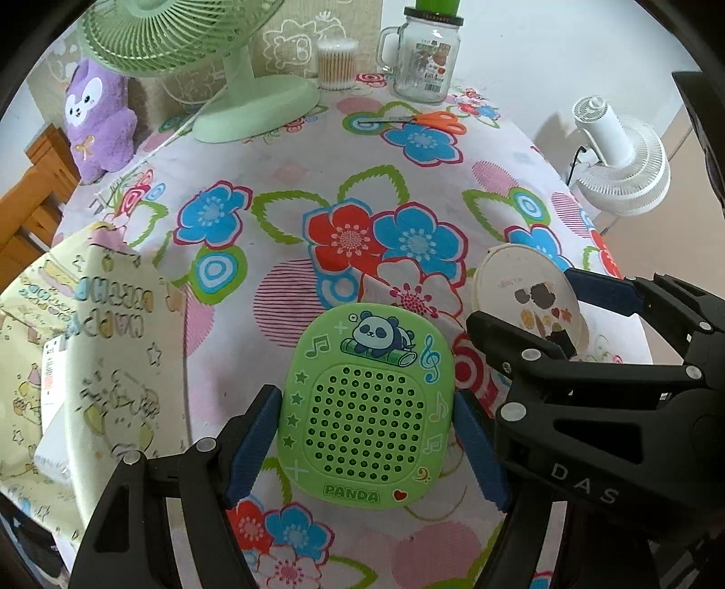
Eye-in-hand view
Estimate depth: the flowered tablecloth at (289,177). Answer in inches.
8.5 inches.
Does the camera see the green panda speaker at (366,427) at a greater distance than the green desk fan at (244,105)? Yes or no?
No.
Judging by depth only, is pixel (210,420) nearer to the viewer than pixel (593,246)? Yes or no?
Yes.
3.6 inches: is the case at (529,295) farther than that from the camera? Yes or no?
Yes.
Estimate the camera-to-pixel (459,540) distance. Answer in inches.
4.9 inches.
